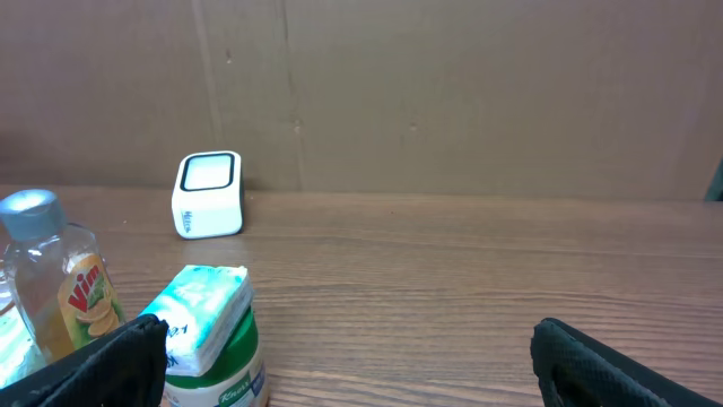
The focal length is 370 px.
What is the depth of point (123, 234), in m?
0.525
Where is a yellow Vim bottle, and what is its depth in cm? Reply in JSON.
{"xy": [57, 287], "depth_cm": 25.0}
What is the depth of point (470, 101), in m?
0.553
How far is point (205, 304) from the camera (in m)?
0.222
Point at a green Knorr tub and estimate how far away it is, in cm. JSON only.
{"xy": [215, 367], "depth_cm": 22.0}
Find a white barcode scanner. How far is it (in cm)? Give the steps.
Pixel: (208, 195)
Edge pixels: (172, 196), (243, 193)
Size in the image = √((243 - 172)² + (196 - 193)²) = 71 px
Physical size ≈ 9.3 cm
Distance from the camera = focal length × physical size / size in the image = 370 × 9.3 / 71 = 48.5 cm
